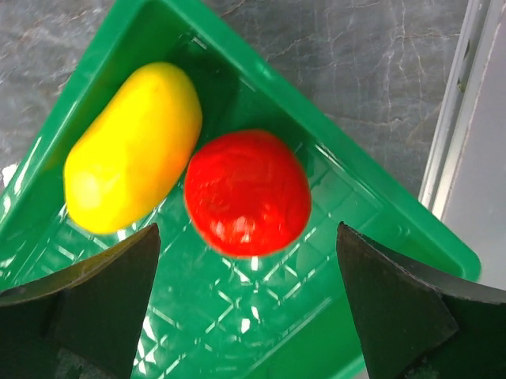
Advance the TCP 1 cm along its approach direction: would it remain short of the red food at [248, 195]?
Yes
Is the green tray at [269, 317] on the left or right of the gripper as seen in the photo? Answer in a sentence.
Relative to the gripper, the green tray at [269, 317] is on the right.
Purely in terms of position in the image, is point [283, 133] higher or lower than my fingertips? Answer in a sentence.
Point [283, 133] is higher in the image.
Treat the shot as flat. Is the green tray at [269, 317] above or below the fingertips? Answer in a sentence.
The green tray at [269, 317] appears below the fingertips in the shot.
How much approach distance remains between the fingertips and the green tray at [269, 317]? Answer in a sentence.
The fingertips would come level with the green tray at [269, 317] after a forward move of 0.8 cm.
